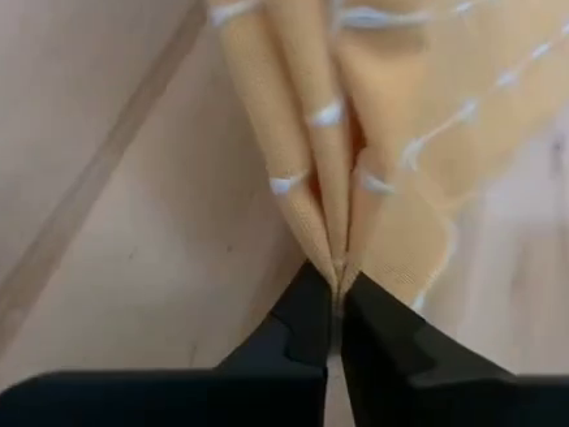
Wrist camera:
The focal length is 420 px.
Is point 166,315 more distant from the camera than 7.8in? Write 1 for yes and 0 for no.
0

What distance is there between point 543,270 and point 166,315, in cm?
About 16.6cm.

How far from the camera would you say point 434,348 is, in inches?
About 2.5in.

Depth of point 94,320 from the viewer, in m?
About 0.101m.

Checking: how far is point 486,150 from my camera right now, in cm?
About 16.9cm.

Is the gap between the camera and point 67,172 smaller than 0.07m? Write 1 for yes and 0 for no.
0

